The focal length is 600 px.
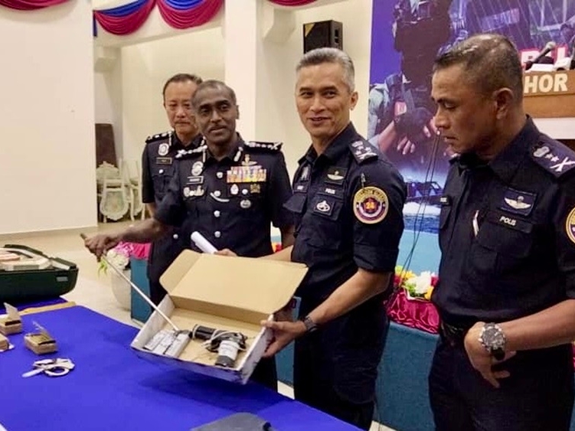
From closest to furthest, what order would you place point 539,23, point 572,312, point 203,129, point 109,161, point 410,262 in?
point 572,312 < point 203,129 < point 410,262 < point 539,23 < point 109,161

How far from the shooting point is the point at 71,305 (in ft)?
6.52

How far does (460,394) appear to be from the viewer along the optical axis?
134cm

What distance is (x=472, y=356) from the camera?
1.18m

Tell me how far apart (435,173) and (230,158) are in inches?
160

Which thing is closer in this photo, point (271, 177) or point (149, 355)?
point (149, 355)

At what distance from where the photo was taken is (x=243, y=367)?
123cm

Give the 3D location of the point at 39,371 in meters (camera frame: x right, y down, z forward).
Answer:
(-0.59, 0.37, 1.42)

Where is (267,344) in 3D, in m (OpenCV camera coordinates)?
(-0.04, 0.29, 1.33)

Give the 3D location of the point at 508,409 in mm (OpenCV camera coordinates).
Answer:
(454, 399, 1245)

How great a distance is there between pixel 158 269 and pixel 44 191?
537cm

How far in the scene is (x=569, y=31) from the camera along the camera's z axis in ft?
16.2

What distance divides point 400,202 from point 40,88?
22.4 ft

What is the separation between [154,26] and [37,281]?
728cm

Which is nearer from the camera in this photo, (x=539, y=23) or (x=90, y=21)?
(x=539, y=23)

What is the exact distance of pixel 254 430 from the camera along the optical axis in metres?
1.13

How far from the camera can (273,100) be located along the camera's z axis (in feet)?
24.0

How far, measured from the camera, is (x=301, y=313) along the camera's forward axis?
68.2 inches

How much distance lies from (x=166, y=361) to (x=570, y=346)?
34.7 inches

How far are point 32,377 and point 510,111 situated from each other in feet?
3.99

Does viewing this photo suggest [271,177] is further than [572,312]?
Yes

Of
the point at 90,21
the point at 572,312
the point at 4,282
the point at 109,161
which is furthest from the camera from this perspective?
the point at 109,161

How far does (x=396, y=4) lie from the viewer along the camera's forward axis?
623cm
